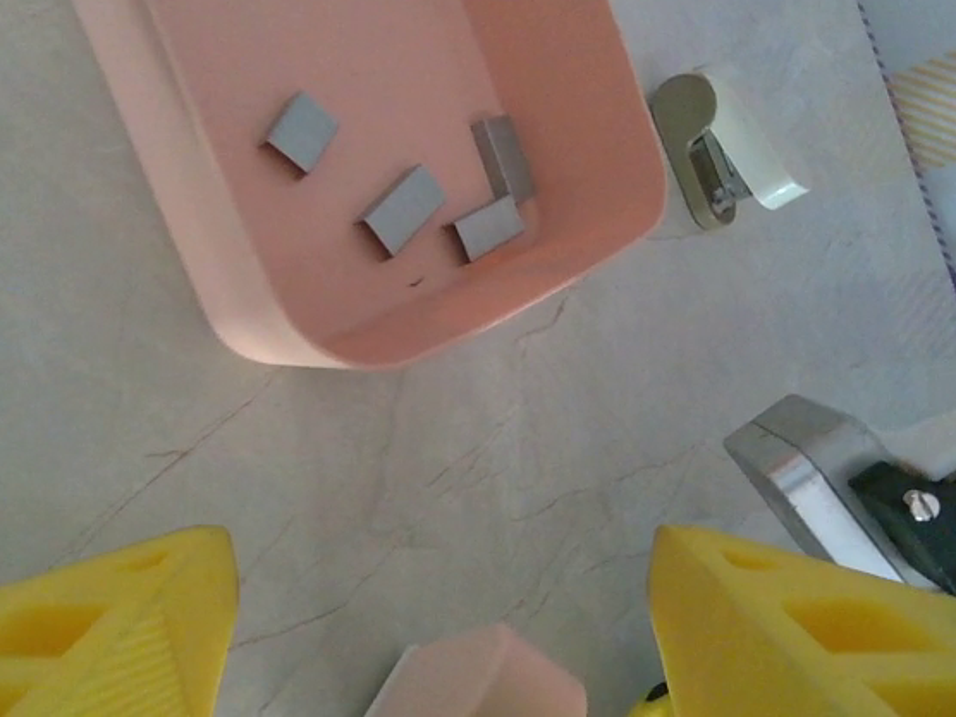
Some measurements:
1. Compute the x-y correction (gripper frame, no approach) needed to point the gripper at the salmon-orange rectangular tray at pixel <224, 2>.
0.051 meters left; 0.067 meters up
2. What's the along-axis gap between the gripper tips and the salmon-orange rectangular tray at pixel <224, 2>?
0.106 meters
